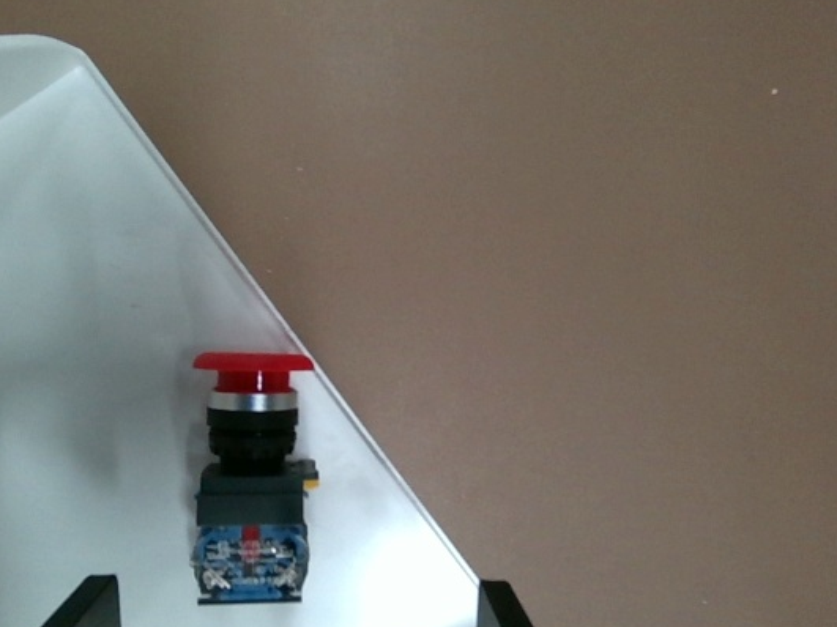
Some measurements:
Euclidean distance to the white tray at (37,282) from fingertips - 146mm
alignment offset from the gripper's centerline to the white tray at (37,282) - 99mm left, 85mm up
